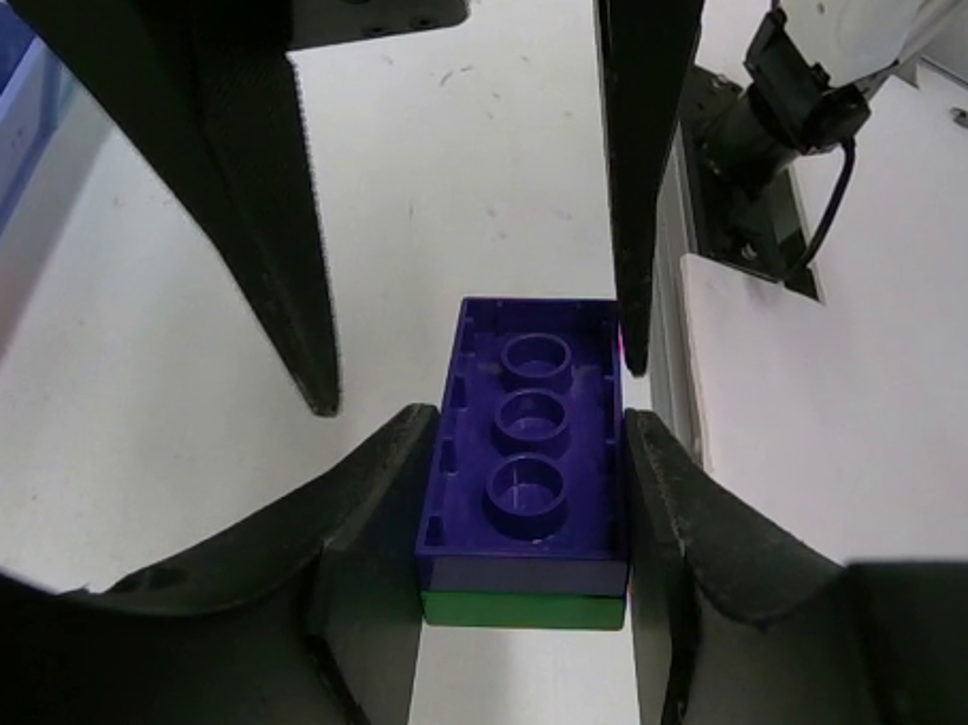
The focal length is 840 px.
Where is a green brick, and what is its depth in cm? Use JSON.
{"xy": [444, 608], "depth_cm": 12.8}
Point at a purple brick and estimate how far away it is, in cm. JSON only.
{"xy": [525, 517], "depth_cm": 12.7}
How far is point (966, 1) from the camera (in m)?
0.832
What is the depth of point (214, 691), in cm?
5.6
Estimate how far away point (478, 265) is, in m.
0.479
